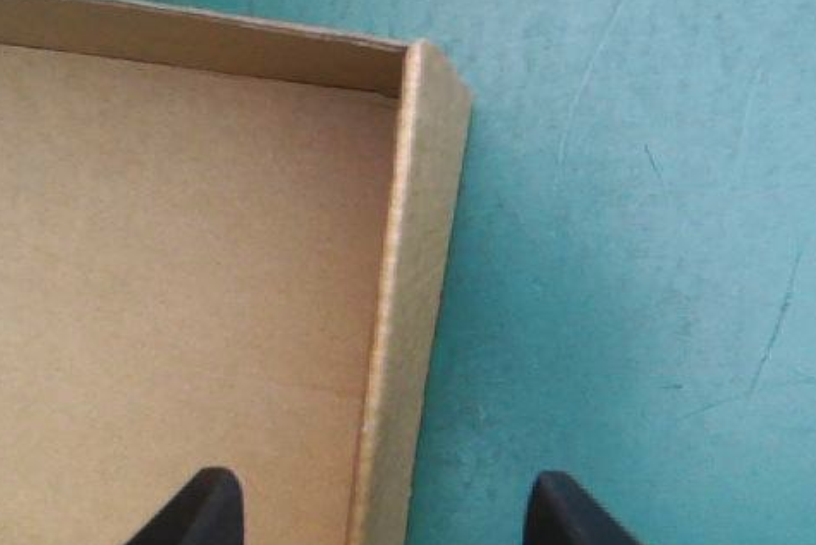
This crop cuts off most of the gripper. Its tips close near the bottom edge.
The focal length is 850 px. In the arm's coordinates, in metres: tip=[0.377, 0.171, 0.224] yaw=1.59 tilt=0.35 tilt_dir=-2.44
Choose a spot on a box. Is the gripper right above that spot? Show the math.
Box: pixel (136, 236)
Where the gripper would land: (477, 374)
Gap right in the picture ≈ -0.107 m
Gap up in the picture ≈ 0.039 m
Picture right, in the arm's axes = (cos(yaw), sin(yaw)) = (cos(1.59), sin(1.59)) = (-0.019, 1.000)
Picture up, in the arm's axes = (-sin(yaw), cos(yaw)) = (-1.000, -0.019)
Move = gap right × picture right + gap up × picture up = -0.107 × (-0.019, 1.000) + 0.039 × (-1.000, -0.019) = (-0.037, -0.108) m
Target = tip + move = (0.377, 0.171) + (-0.037, -0.108) = (0.340, 0.063) m
Distance to move = √((-0.037)² + (-0.108)²) = 0.114 m
Lined up (within 0.02 m)? 0.114 ≥ 0.02, so no
